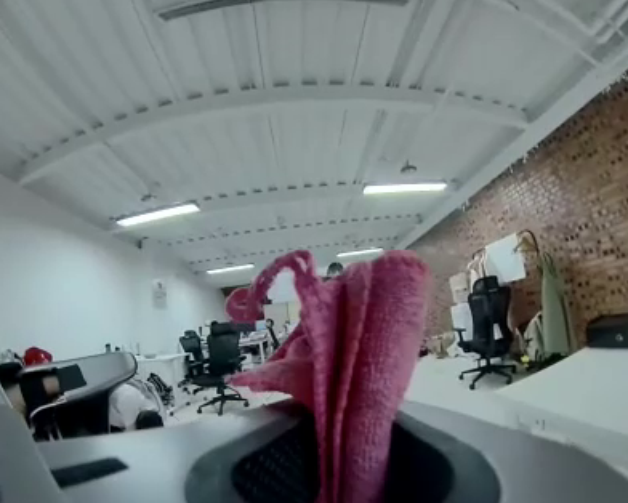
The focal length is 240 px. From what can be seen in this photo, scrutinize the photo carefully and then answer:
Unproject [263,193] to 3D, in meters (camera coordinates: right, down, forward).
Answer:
(-0.759, -0.876, 3.609)

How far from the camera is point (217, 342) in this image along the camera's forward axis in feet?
10.940

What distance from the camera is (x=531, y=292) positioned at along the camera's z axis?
2.208 m

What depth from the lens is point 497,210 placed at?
2738 millimetres

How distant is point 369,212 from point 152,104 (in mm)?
3914

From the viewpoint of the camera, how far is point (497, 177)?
267.6 cm

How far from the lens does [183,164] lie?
270.7cm

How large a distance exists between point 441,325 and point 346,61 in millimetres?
4713

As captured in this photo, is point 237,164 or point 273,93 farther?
point 237,164

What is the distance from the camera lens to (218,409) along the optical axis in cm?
272.4

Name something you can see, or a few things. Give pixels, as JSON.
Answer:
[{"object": "cloth", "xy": [348, 346]}]

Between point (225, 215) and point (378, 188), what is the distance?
103.67 inches

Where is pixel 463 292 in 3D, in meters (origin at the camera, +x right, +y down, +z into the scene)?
(2.381, 0.623, 3.368)

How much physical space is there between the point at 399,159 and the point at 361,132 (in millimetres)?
819

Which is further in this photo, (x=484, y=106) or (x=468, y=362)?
(x=468, y=362)

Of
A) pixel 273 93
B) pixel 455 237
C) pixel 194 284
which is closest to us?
pixel 273 93

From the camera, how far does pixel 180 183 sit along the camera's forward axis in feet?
10.012

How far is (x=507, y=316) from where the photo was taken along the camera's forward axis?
6.382 feet
